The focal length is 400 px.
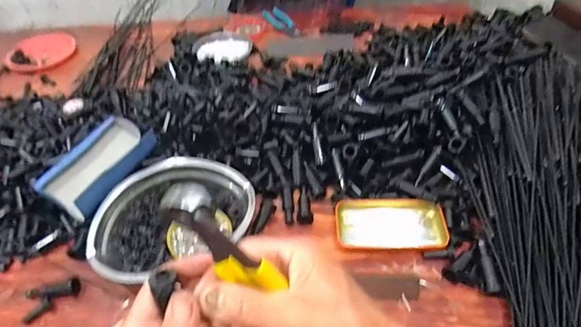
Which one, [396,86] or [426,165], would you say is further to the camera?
[396,86]

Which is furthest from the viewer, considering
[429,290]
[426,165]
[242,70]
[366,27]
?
[366,27]

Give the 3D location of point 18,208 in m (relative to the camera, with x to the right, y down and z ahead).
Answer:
(-0.414, 0.068, 0.594)

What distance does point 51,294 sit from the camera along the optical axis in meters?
0.498

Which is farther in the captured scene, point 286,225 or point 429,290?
point 286,225

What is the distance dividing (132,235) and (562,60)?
2.431 ft

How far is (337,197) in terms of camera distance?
1.929 ft

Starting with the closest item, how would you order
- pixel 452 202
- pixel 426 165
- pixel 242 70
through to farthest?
pixel 452 202
pixel 426 165
pixel 242 70

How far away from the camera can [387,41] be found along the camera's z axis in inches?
36.09

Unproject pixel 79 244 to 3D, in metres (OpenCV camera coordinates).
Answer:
(-0.298, 0.114, 0.552)

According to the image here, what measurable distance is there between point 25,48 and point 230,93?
27.12 inches

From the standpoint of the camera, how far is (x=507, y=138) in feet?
1.984

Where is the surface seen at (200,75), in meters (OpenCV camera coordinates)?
(-0.185, -0.179, 0.817)

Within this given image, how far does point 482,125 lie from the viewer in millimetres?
613

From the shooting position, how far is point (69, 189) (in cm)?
58.9

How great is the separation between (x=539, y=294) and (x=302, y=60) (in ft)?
2.100

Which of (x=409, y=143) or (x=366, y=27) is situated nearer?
(x=409, y=143)

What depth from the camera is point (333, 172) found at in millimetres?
624

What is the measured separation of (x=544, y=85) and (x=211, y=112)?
53.7 cm

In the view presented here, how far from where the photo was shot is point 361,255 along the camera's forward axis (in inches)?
21.30

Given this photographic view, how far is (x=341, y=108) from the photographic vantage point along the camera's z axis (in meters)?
0.657

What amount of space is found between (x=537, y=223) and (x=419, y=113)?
23.3cm

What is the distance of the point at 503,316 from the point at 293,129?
0.384 m
